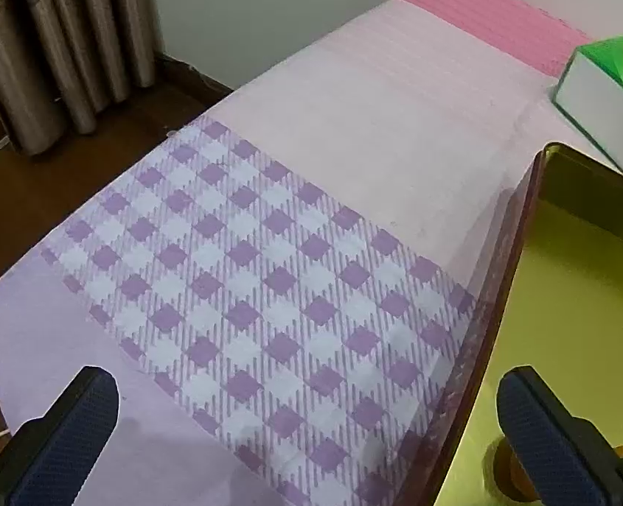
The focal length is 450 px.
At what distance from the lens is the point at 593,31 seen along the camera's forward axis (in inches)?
15.79

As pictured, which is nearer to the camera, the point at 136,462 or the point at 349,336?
the point at 136,462

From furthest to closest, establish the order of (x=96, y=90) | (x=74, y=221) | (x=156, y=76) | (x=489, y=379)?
1. (x=156, y=76)
2. (x=96, y=90)
3. (x=74, y=221)
4. (x=489, y=379)

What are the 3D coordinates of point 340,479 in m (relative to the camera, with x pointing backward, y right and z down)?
(-0.179, 0.012, 0.098)

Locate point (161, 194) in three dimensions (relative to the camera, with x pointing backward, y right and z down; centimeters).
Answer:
(-25.1, -8.6, -3.4)

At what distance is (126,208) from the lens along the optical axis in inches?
9.64

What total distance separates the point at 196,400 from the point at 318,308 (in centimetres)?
7.4

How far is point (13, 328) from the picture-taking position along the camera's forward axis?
20.3 cm

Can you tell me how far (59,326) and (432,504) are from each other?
0.626 feet

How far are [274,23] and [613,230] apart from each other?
2.197 feet

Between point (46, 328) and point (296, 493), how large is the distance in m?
0.148

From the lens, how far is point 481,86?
328 millimetres

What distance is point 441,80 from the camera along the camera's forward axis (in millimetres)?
326

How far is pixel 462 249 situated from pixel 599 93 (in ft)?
0.603

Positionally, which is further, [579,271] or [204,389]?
[579,271]

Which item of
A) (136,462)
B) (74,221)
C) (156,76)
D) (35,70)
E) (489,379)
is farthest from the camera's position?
(156,76)

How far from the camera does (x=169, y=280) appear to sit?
22.5cm

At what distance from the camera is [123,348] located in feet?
0.669

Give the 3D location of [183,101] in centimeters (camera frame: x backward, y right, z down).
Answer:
(-106.4, -32.0, -37.9)

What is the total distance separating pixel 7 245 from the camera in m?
0.828

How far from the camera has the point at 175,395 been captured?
0.637 feet

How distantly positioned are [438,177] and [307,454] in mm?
179

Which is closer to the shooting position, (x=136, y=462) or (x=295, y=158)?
(x=136, y=462)
